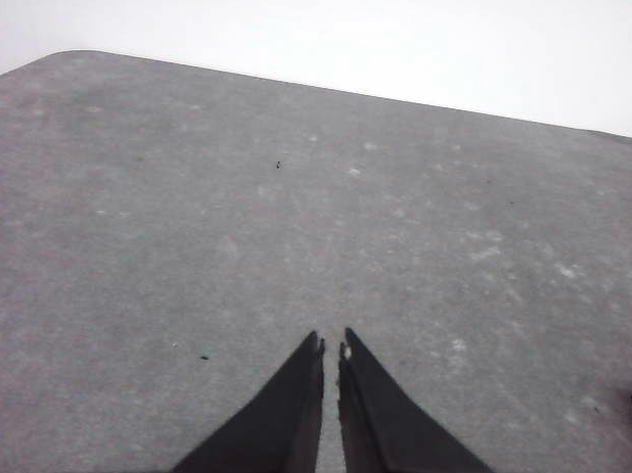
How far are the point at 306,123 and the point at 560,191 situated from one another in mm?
305

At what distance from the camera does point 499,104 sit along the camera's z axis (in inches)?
27.58

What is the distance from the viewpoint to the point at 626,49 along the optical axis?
2.103ft

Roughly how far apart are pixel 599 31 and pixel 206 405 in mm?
702

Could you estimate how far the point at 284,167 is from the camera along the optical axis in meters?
0.466

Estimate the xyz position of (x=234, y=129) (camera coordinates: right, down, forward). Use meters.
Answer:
(-0.092, -0.122, 0.528)

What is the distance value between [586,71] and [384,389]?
0.734m

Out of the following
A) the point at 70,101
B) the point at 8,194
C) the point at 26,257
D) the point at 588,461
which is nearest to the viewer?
the point at 588,461

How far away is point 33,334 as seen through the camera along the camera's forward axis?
0.255 m

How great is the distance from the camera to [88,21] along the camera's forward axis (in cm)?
67.9

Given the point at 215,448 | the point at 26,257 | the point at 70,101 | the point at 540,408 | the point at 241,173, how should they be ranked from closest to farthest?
1. the point at 215,448
2. the point at 540,408
3. the point at 26,257
4. the point at 241,173
5. the point at 70,101

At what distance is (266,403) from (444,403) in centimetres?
19.1

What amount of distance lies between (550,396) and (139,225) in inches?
11.71

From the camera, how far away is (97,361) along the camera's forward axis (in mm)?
247

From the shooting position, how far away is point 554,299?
34.2cm

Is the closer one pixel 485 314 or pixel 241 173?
pixel 485 314

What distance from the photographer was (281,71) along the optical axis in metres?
0.697

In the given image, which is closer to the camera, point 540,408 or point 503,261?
point 540,408

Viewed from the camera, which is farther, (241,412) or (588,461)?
(588,461)

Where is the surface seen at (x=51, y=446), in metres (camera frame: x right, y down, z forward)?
(-0.114, 0.091, 0.206)

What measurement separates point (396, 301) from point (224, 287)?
0.116 meters

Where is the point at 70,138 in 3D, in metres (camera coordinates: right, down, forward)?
(-0.234, -0.094, 0.453)

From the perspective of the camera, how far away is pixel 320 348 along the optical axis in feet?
0.379
